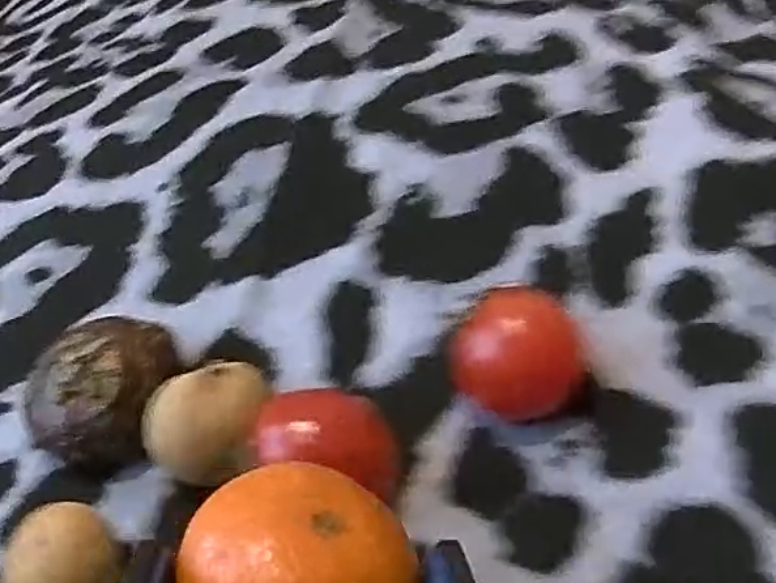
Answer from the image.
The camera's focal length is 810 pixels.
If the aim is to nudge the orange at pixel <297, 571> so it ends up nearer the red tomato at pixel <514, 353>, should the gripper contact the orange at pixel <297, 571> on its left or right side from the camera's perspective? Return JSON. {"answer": "left"}
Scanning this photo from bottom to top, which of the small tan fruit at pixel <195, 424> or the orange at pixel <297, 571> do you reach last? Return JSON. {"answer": "the small tan fruit"}
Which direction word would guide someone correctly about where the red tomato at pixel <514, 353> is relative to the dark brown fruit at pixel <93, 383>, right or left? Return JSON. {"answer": "right"}
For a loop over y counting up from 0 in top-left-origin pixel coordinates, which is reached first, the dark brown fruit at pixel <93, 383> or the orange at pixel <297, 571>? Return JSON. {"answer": "the dark brown fruit"}
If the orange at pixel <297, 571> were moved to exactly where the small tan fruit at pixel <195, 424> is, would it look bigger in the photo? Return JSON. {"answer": "no"}
